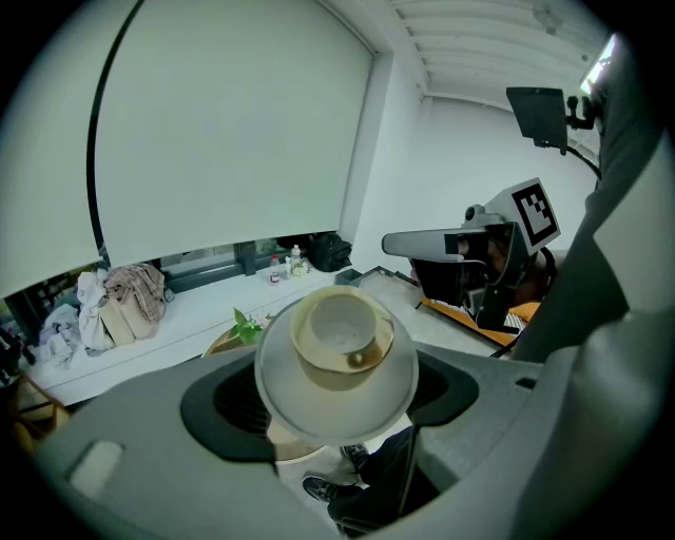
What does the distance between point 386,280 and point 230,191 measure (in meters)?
2.152

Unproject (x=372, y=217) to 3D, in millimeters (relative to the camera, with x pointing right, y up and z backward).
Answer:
(389, 537, -1642)

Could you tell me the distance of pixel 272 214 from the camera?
1.006m

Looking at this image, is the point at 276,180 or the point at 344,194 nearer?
the point at 276,180

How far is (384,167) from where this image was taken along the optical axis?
140.5 centimetres

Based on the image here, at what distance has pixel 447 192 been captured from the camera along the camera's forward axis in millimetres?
1715

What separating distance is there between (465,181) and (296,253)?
7.205ft

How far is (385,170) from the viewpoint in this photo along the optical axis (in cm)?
144.0

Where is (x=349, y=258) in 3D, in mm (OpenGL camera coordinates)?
(137, 93, -1638)

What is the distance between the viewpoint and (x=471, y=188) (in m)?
1.529

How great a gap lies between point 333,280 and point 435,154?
2.079 meters

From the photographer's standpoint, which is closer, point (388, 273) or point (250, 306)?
point (250, 306)

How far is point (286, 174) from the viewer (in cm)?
94.1

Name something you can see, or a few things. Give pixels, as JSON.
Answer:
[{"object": "small container", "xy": [329, 372]}]

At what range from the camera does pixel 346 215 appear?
1521 mm

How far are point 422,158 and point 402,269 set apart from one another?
1.609m

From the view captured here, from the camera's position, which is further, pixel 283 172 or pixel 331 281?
pixel 331 281

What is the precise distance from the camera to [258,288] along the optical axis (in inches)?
40.18
